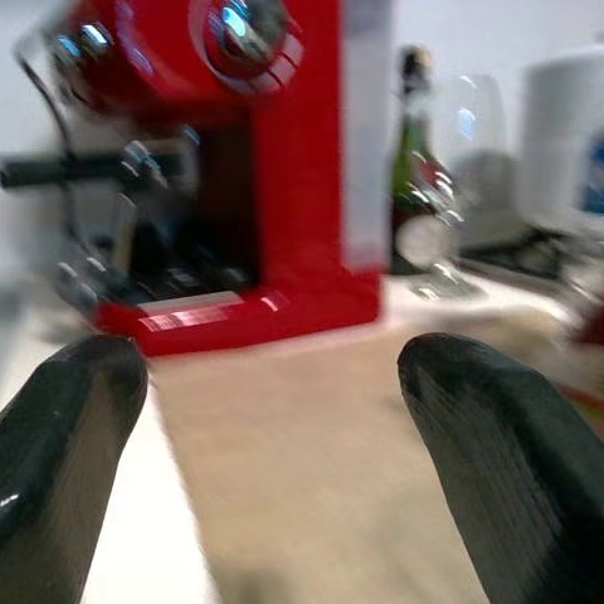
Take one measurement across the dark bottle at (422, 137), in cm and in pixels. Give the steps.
Real size ≈ 22.6 cm
Endpoints: (420, 272), (424, 50)
Size in the image = √((424 − 420)² + (272 − 50)²) = 222 px
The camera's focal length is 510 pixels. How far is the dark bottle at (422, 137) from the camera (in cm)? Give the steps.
Depth = focal length × real size ÷ size in the image = 510 × 22.6 ÷ 222 = 51.9 cm
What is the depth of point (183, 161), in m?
0.418
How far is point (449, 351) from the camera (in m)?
0.086
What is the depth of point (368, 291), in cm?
41.9
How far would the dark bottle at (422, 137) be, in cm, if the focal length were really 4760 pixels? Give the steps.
Depth = focal length × real size ÷ size in the image = 4760 × 22.6 ÷ 222 = 484.6 cm
